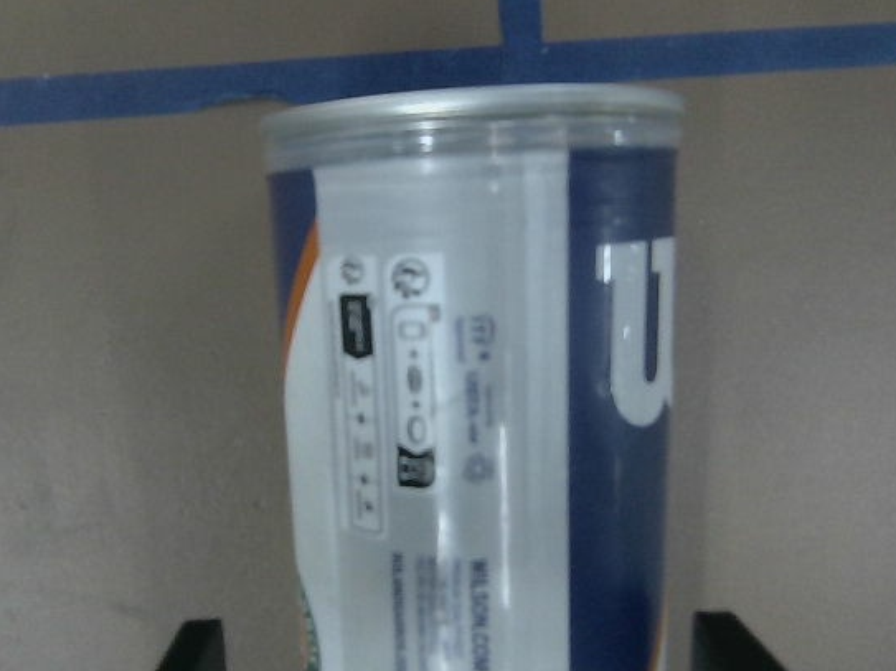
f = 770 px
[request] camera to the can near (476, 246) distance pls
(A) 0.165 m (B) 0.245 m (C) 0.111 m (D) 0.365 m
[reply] (C)
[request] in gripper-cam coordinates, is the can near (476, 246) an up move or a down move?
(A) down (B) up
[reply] (B)
